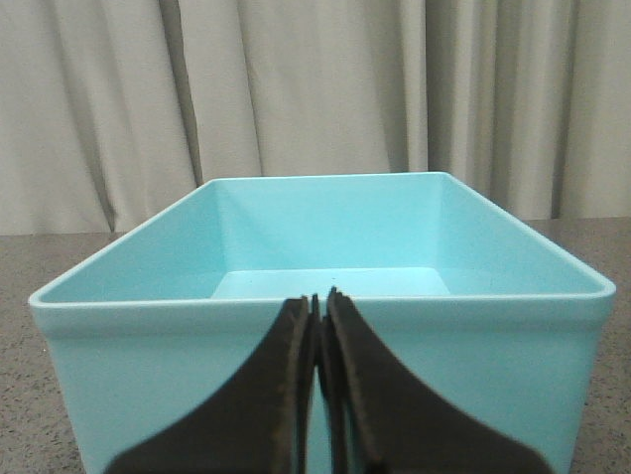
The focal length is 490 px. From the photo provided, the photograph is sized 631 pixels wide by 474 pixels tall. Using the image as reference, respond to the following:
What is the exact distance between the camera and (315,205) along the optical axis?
0.49 metres

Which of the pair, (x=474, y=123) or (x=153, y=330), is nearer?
(x=153, y=330)

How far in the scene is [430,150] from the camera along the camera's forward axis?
0.70 meters

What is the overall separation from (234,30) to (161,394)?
0.53 meters

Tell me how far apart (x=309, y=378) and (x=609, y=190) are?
71.3cm

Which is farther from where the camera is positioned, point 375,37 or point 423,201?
point 375,37

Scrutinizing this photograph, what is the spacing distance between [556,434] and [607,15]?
0.62 metres

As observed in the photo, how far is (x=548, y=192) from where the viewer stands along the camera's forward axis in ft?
2.27

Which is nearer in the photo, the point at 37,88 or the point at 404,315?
the point at 404,315

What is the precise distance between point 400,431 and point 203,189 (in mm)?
407

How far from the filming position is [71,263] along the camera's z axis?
574 millimetres

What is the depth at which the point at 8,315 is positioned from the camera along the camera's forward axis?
0.44 m

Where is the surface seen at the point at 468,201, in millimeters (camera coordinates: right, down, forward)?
(122, -28, 386)

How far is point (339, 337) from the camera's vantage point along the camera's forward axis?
0.10m

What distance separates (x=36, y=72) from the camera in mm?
637

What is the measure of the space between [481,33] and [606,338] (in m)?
0.45

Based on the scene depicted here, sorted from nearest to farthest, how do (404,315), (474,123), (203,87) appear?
(404,315)
(203,87)
(474,123)

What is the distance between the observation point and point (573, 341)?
0.629 feet

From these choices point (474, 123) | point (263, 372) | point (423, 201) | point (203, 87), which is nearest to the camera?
point (263, 372)

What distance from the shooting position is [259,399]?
73 mm

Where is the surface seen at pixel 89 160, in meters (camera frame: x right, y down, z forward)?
(-0.318, -0.108, 0.687)

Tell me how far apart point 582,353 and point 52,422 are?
0.923ft

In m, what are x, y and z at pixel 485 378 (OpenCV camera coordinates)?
(0.068, 0.056, 0.199)
